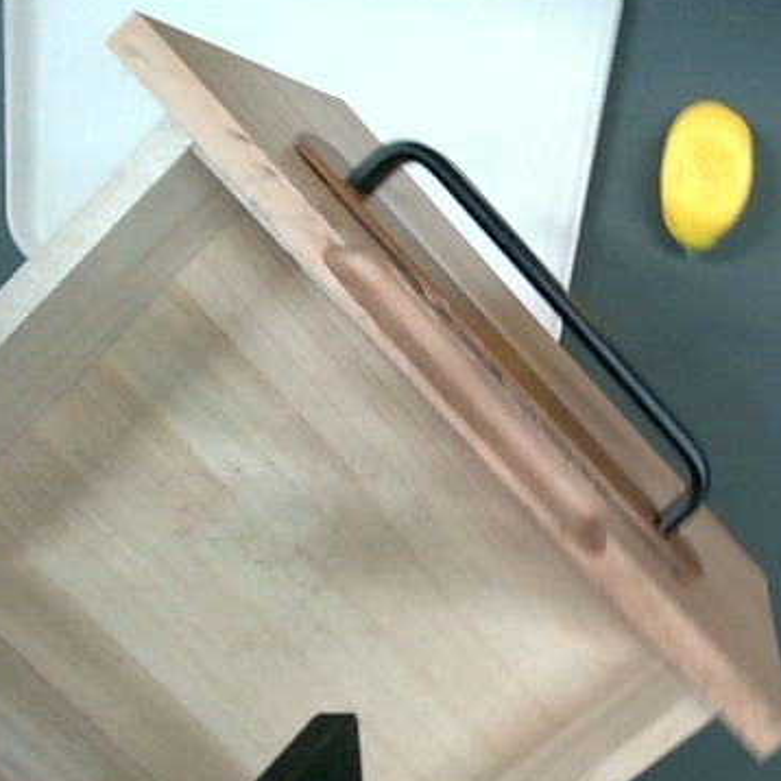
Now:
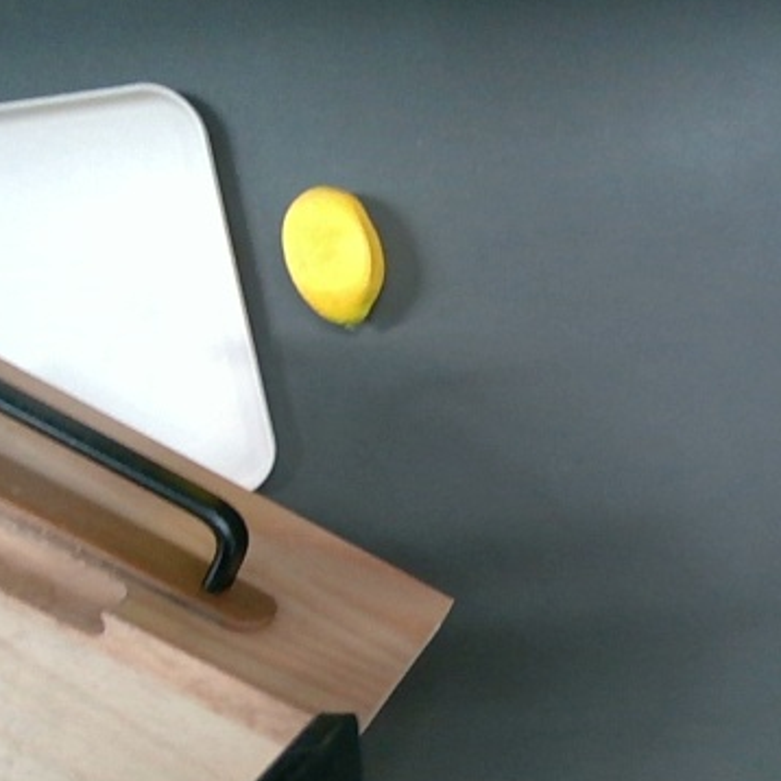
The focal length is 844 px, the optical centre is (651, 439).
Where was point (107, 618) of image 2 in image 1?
[610, 544]
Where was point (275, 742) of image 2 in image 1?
[716, 707]
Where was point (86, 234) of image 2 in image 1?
[453, 61]
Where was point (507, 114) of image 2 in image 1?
out of view
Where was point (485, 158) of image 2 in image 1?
out of view
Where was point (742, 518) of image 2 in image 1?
out of view
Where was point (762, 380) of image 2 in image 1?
out of view
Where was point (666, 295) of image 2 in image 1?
out of view
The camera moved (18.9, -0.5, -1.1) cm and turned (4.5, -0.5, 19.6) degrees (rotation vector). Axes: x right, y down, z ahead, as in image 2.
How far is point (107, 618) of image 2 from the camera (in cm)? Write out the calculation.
In image 1: (610, 544)
Lens distortion: small
Without the rotation = (610, 544) rotated by (-4.5, 0.5, -19.6) degrees = (666, 617)
Shift in x = 666 - 107 = 559 px
Pixels from centre = 666 - 651 = 15 px
Depth = (focal length * move right - pixels from centre * move ahead) / shift = (844 * 18.9 - 15 * (-1.1)) / 559 = (15951.6 - (-16.5)) / 559 = 15968.1 / 559 = 28.6 cm
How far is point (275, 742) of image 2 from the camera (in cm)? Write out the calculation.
In image 1: (716, 707)
Lens distortion: small
Without the rotation = (716, 707) rotated by (-4.5, 0.5, -19.6) degrees = (825, 741)
Shift in x = 825 - 275 = 550 px
Pixels from centre = 825 - 651 = 174 px
Depth = (focal length * move right - pixels from centre * move ahead) / shift = (844 * 18.9 - 174 * (-1.1)) / 550 = (15951.6 - (-191.4)) / 550 = 16143 / 550 = 29.4 cm
